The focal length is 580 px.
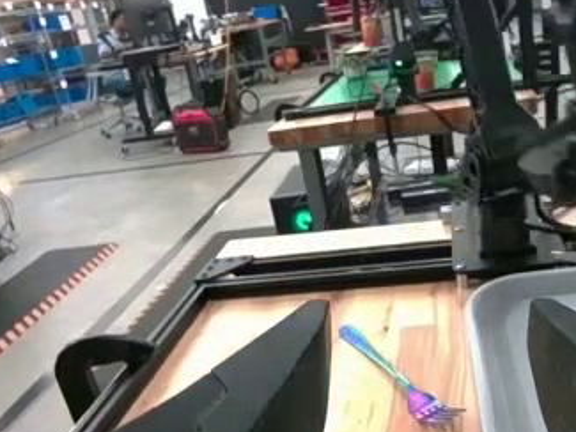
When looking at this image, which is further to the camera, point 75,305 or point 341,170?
point 75,305

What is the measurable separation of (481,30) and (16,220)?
446.6 cm

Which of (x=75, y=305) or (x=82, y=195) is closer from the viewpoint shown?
(x=75, y=305)

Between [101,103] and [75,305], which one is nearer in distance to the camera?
[75,305]

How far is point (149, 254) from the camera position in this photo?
3.364 meters

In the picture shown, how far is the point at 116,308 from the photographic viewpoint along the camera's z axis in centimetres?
279.7

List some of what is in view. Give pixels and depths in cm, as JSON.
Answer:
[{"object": "fork", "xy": [399, 381], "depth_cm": 49.9}]

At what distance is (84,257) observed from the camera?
3524 mm

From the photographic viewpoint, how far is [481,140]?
0.573m

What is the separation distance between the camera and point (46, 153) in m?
6.096

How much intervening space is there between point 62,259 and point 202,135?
6.642 feet

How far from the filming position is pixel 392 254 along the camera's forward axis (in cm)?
70.6

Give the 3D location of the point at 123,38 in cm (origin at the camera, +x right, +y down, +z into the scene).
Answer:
(-143.8, -159.2, 546.8)

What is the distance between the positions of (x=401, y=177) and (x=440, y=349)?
2264mm

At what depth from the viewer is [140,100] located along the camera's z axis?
5582 mm

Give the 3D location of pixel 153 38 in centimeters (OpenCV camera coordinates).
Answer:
(-116.0, -157.6, 537.3)

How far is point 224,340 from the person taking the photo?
63.0cm

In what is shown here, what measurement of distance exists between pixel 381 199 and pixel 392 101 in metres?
0.864
